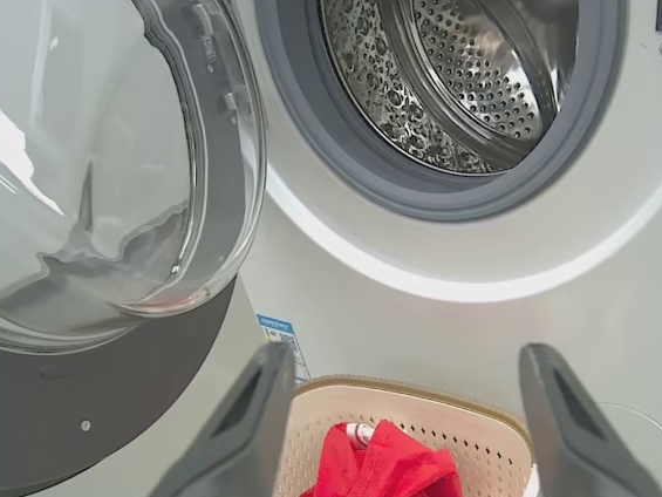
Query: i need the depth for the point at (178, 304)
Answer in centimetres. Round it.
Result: 39 centimetres.
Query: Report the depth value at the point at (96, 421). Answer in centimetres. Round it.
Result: 39 centimetres or so.
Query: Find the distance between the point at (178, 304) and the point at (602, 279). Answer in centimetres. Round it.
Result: I get 32 centimetres.
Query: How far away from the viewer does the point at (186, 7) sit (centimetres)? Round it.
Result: I'd say 41 centimetres.
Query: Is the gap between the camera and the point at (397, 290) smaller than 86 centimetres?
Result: Yes
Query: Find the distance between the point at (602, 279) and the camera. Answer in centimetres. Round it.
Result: I'd estimate 45 centimetres.
